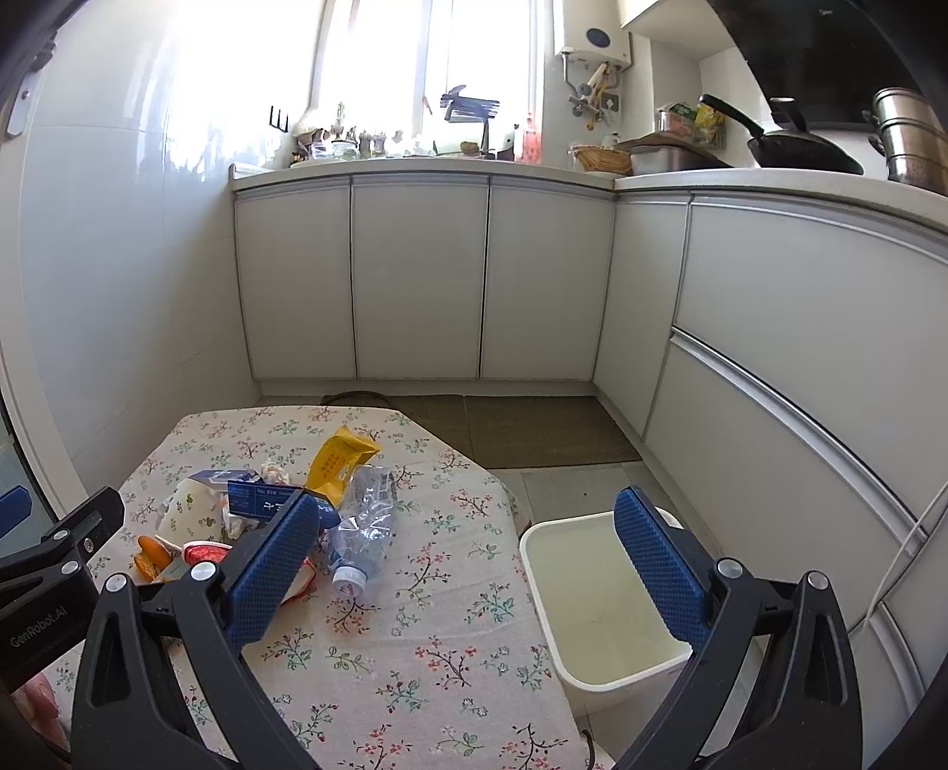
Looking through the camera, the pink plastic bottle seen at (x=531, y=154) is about 137.8 cm away.
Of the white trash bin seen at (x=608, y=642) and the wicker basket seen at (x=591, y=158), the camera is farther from the wicker basket.
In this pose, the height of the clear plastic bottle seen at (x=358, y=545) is 4.3 cm.
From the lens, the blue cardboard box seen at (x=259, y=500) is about 34.0 cm away.
